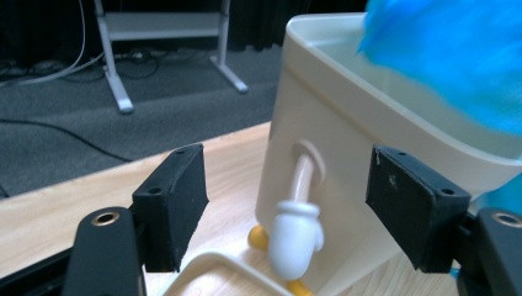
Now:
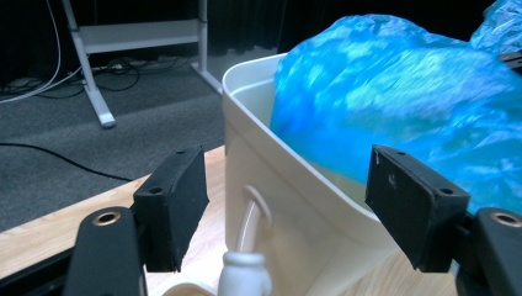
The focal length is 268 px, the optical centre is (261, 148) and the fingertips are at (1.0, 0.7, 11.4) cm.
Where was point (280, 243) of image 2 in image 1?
[330, 200]
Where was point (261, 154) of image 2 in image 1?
[326, 101]
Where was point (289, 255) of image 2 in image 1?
[340, 214]
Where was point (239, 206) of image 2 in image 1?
[285, 166]
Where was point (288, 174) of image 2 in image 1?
[359, 116]
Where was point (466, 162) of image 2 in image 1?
out of view
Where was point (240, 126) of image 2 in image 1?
[308, 75]
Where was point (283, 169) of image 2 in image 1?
[354, 111]
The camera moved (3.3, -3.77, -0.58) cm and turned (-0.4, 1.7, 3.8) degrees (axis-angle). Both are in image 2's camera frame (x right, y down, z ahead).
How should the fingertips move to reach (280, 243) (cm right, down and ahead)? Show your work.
Match in image 1: (330, 200)
Lens distortion: small
Corrected for the turn = (330, 200) rotated by (0.4, -1.7, -3.8) degrees = (325, 193)
Parallax in y = 193 - 243 = -50 px
Pixels from centre = 193 - 148 = 45 px
Depth = (focal length · move down - pixels from centre · move ahead) / parallax = (268 · (-3.77) - 45 · (-0.58)) / (-50) = (-1010.36 - (-26.1)) / (-50) = -984.26 / (-50) = 19.7 cm
Right of the camera = (x - centre x) · depth / focal length = (280 - 261) · 19.7 / 268 = 1.4 cm
Down from the camera = (y - centre y) · depth / focal length = (243 - 148) · 19.7 / 268 = 7.0 cm
Offset = (right, down, depth) - fingertips = (1.4, 7.0, 19.7) - (1.0, 0.7, 11.4) = (0.4, 6.3, 8.3) cm
If I closed now, would that point be between the fingertips? no
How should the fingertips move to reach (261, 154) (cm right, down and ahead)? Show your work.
Match in image 1: (326, 101)
Lens distortion: small
Corrected for the turn = (326, 101) rotated by (0.4, -1.7, -3.8) degrees = (314, 95)
Parallax in y = 95 - 154 = -59 px
Pixels from centre = 95 - 148 = -53 px
Depth = (focal length · move down - pixels from centre · move ahead) / parallax = (268 · (-3.77) - (-53) · (-0.58)) / (-59) = (-1010.36 - 30.74) / (-59) = -1041.1 / (-59) = 17.6 cm
Right of the camera = (x - centre x) · depth / focal length = (261 - 261) · 17.6 / 268 = 0.0 cm
Down from the camera = (y - centre y) · depth / focal length = (154 - 148) · 17.6 / 268 = 0.4 cm
Offset = (right, down, depth) - fingertips = (0.0, 0.4, 17.6) - (1.0, 0.7, 11.4) = (-1.0, -0.3, 6.2) cm
If I closed now, would that point be between the fingertips? no
